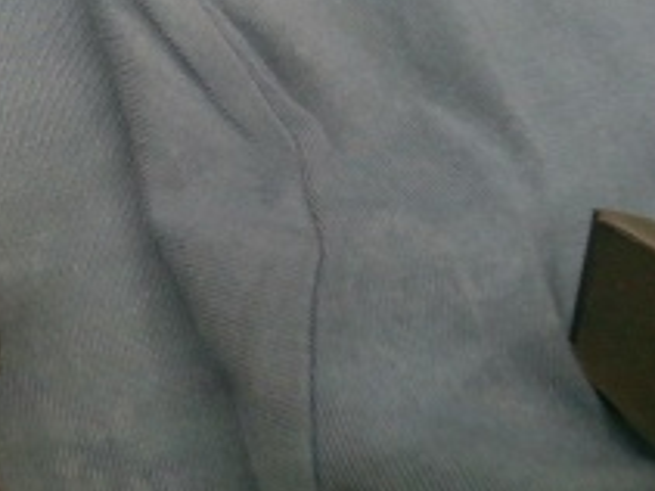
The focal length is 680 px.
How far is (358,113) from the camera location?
0.361 feet

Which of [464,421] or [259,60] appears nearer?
[464,421]

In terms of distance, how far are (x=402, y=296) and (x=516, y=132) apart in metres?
0.04

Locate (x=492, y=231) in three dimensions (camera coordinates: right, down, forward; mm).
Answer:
(23, -2, 103)

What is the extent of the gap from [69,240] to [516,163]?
0.226 feet

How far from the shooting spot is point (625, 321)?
9.0 centimetres

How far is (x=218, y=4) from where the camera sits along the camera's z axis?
0.12 meters

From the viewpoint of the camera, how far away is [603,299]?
9.3 centimetres

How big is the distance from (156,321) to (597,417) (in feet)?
0.19

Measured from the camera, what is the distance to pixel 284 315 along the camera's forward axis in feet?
0.30

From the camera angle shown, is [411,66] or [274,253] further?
[411,66]

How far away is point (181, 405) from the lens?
0.288ft

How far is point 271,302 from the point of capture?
0.09 meters

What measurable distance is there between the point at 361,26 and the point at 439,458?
2.90 inches

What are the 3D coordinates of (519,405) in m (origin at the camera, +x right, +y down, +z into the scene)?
(0.024, 0.020, 0.094)

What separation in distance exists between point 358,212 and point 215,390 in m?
0.03

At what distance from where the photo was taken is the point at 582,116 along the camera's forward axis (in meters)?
0.12

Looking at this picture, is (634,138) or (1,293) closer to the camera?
(1,293)

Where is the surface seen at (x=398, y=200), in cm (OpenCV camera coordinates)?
(1.0, -0.7, 10.3)

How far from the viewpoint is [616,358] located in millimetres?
92

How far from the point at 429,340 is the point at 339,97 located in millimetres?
42
